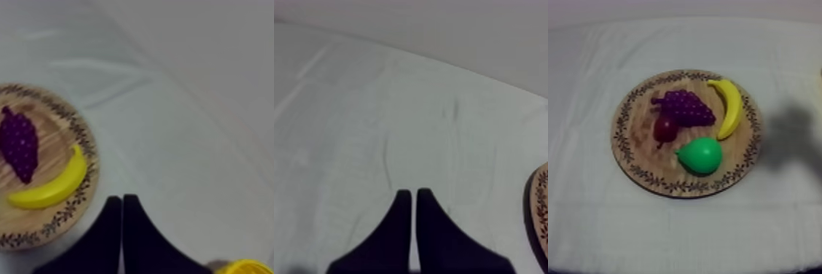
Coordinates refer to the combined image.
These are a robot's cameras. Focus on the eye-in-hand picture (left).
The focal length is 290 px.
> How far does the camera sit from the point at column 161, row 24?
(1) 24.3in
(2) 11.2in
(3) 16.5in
1
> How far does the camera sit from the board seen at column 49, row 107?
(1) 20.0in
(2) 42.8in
1
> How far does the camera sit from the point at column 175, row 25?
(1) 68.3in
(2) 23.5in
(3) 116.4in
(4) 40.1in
2
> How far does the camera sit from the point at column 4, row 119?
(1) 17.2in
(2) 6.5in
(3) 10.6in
1
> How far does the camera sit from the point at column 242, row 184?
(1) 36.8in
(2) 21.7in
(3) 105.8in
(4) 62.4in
2
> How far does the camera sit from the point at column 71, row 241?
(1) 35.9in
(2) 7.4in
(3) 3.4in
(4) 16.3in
4
